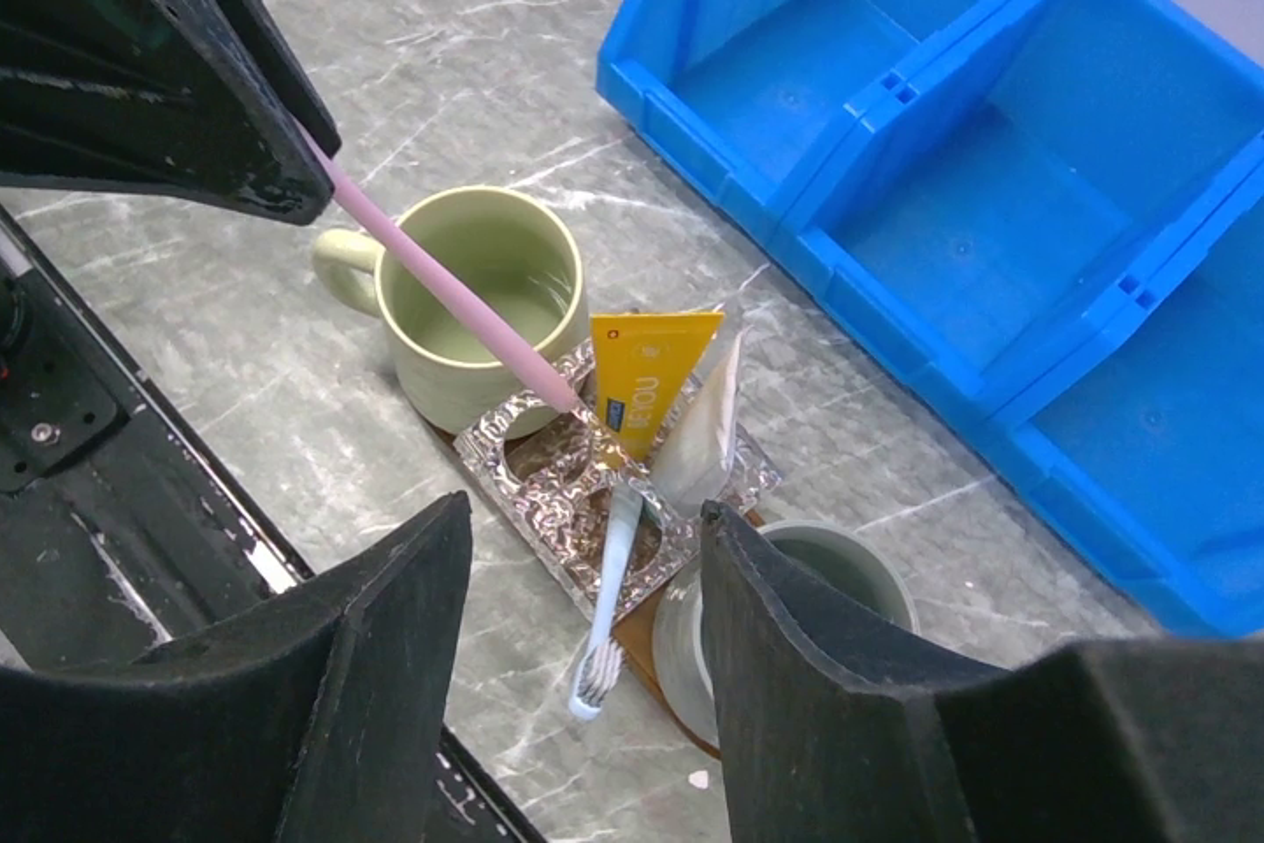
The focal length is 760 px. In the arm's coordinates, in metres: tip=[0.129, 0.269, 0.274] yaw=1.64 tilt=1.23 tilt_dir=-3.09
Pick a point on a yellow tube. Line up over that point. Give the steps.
Yellow tube: pixel (646, 378)
Where the gripper would land: (586, 608)
Gap right in the picture ≈ 0.023 m
Gap up in the picture ≈ 0.083 m
Picture right, in the arm's axes = (cos(yaw), sin(yaw)) = (cos(1.64), sin(1.64)) = (-0.069, 0.998)
Picture up, in the arm's axes = (-sin(yaw), cos(yaw)) = (-0.998, -0.069)
Move = gap right · picture right + gap up · picture up = 0.023 · (-0.069, 0.998) + 0.083 · (-0.998, -0.069) = (-0.084, 0.017) m
Target = tip + move = (0.129, 0.269) + (-0.084, 0.017) = (0.045, 0.286) m
Distance to move = √((-0.084)² + 0.017²) = 0.086 m
Lined up to begin with (within 0.02 m)? 0.086 ≥ 0.02, so no
